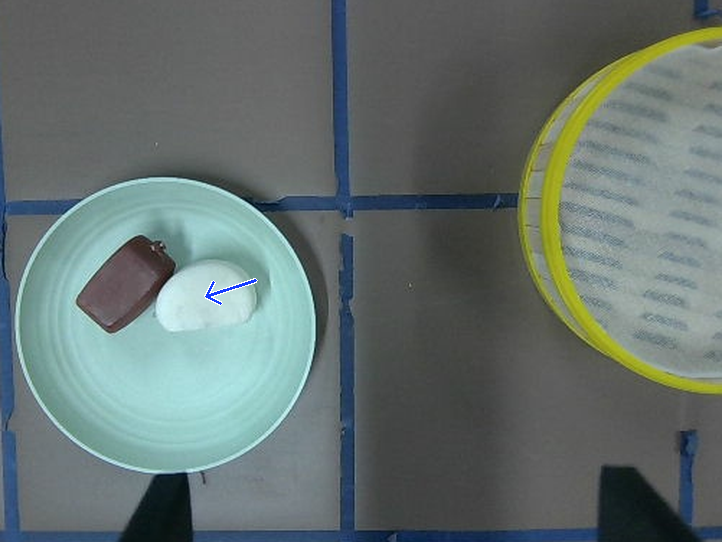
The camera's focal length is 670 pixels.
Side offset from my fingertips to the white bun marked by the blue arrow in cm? left 9.9 cm
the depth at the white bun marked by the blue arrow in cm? 43.2 cm
